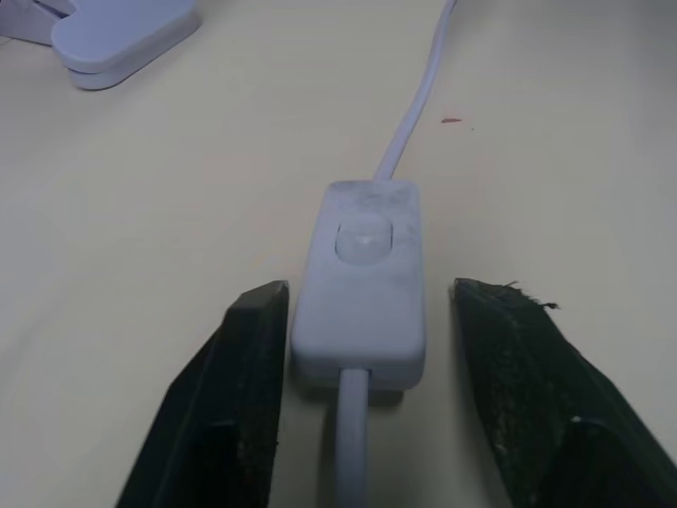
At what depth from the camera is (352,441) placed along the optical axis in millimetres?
76

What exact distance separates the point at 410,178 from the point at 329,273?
0.177 feet

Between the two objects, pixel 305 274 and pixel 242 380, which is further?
pixel 305 274

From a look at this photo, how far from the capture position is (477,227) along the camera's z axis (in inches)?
4.60

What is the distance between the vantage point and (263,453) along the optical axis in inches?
2.89

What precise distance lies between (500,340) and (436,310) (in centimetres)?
2.3

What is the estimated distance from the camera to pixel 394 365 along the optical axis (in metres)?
0.079

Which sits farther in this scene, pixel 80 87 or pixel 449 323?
pixel 80 87

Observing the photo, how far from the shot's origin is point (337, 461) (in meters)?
0.075

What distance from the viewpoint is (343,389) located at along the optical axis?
0.081 meters

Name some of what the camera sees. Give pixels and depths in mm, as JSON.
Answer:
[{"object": "switch", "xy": [363, 285], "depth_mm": 88}]

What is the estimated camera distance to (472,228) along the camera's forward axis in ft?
0.383

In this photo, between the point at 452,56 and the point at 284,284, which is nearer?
the point at 284,284

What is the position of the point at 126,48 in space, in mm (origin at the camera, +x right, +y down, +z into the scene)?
(-91, -89, 177)

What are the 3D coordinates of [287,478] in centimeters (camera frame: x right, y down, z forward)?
(-1.0, 4.4, 8.2)

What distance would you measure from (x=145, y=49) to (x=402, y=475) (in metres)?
0.196

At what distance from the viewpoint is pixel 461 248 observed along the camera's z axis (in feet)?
0.370

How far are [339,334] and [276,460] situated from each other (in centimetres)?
2.9
